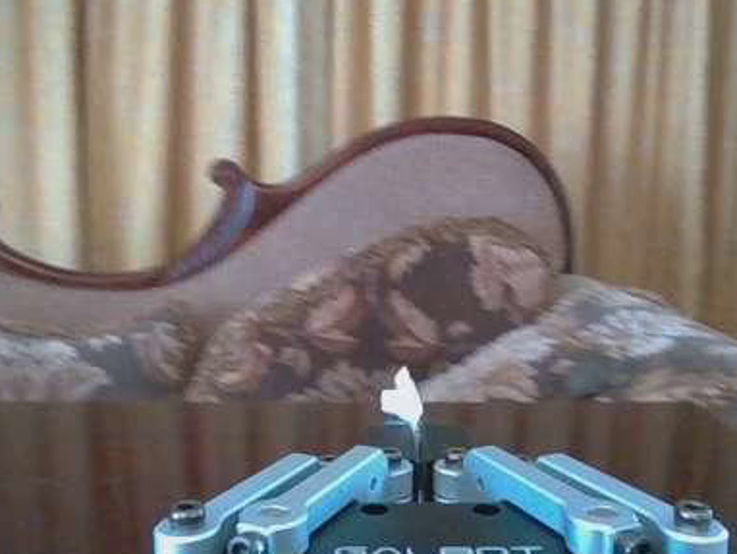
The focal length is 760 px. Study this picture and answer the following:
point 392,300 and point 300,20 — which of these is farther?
point 300,20

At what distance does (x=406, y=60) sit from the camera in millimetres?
2237

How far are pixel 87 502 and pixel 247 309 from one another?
3.793 feet

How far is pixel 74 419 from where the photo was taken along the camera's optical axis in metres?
0.54

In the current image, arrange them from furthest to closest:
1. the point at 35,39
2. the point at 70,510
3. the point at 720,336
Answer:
the point at 35,39 → the point at 720,336 → the point at 70,510

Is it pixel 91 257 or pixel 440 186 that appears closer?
pixel 440 186

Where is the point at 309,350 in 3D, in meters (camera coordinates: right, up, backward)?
(-0.114, -0.142, -1.476)

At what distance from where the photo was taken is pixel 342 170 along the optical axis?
173.5 centimetres

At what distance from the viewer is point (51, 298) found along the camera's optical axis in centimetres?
166.4

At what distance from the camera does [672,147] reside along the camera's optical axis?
2327 millimetres

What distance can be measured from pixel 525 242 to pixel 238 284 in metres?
0.64

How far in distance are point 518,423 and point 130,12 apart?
1.99m

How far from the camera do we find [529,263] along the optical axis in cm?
152.8

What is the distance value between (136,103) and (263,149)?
0.39 metres

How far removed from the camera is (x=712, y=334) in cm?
118.7

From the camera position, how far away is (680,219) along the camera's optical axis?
2319mm

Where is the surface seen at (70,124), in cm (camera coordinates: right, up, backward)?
(-85.1, 43.7, -215.1)
